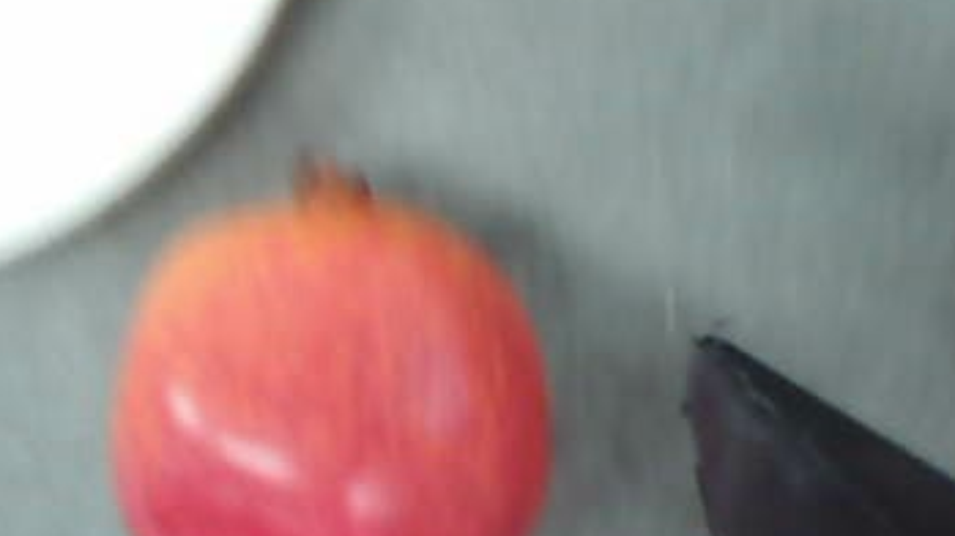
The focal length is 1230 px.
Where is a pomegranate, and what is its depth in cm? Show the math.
Location: (332, 417)
Endpoints: (130, 524), (527, 321)
Span in the image = sqrt((527 - 130)^2 + (524 - 321)^2) = 446 px
Physical span ≈ 7.5 cm
Depth = focal length * physical span / span in the image = 1230 * 7.5 / 446 = 20.7 cm
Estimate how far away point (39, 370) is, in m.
0.290
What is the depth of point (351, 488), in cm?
18.7
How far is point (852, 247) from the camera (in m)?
0.243
